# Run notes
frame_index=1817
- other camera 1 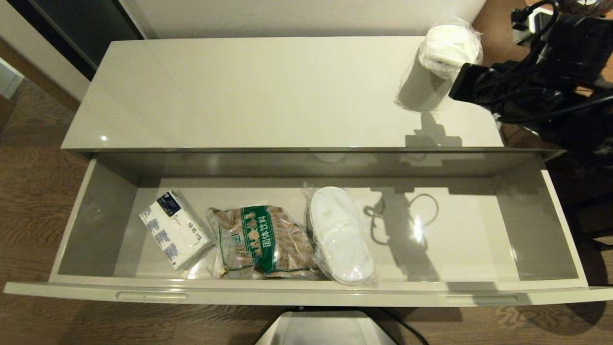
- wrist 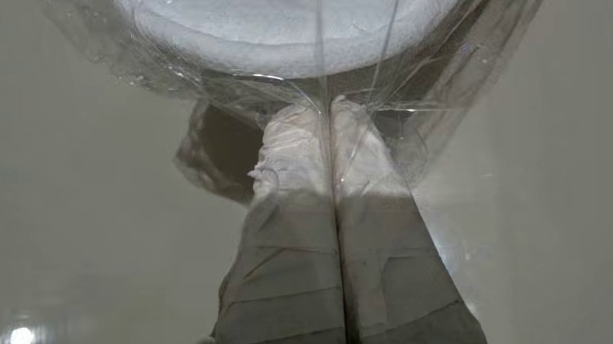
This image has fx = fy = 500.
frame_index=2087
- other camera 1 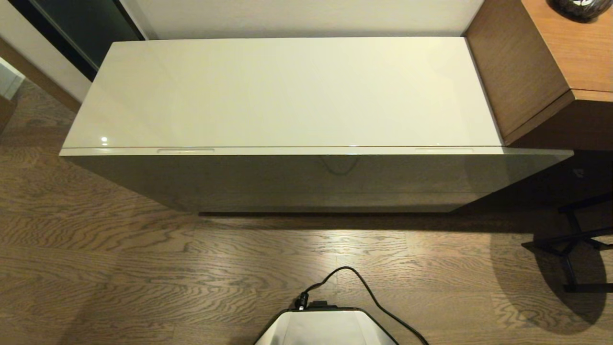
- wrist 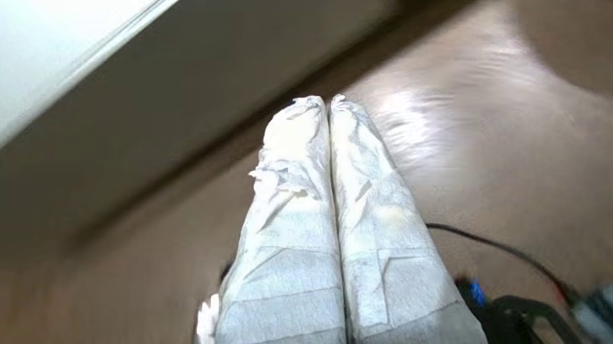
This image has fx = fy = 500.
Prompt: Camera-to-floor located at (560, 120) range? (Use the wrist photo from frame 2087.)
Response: approx. 1.056 metres

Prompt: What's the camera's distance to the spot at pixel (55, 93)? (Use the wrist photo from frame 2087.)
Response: approx. 0.659 metres

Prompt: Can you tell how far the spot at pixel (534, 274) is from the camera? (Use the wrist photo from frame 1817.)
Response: approx. 0.196 metres

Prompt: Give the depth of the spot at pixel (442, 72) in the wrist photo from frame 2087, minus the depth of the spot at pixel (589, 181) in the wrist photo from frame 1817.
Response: 0.925 metres

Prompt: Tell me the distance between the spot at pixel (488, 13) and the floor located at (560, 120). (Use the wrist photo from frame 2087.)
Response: approx. 0.278 metres

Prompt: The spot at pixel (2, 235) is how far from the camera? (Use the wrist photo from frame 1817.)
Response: approx. 0.223 metres

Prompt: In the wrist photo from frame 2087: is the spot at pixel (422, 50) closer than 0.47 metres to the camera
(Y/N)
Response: N

